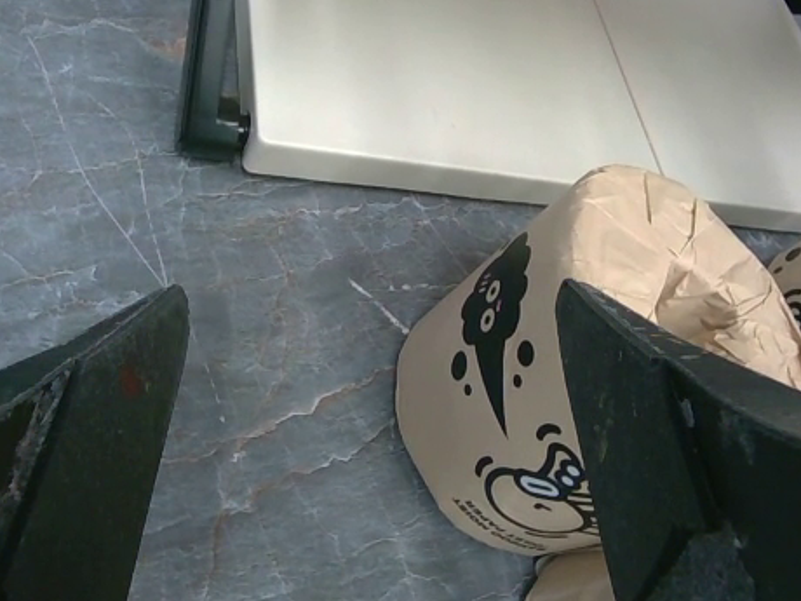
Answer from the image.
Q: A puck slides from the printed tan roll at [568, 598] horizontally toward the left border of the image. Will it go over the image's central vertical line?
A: yes
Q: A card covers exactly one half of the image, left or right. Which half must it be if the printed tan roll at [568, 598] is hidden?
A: right
